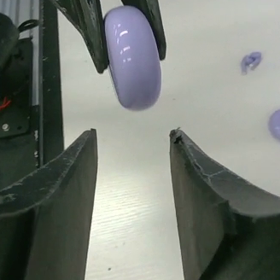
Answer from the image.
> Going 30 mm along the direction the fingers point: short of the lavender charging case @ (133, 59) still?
No.
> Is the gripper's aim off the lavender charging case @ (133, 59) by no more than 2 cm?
No.
